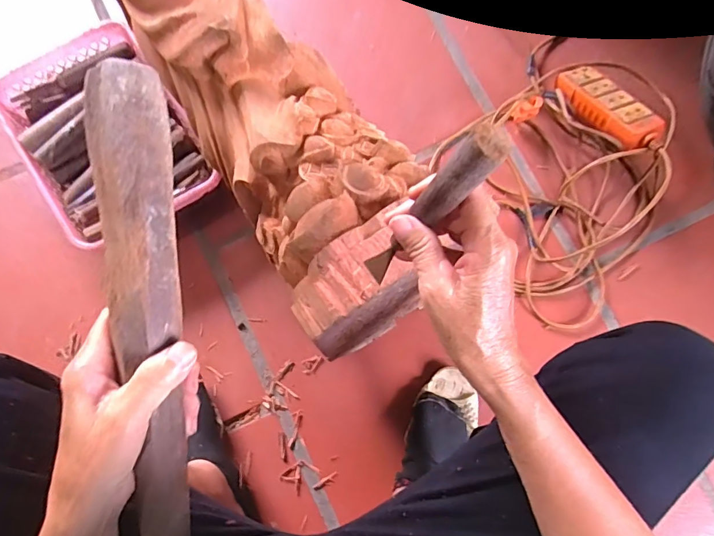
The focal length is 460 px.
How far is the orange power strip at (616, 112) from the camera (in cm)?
69.8
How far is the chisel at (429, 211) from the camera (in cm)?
30.9
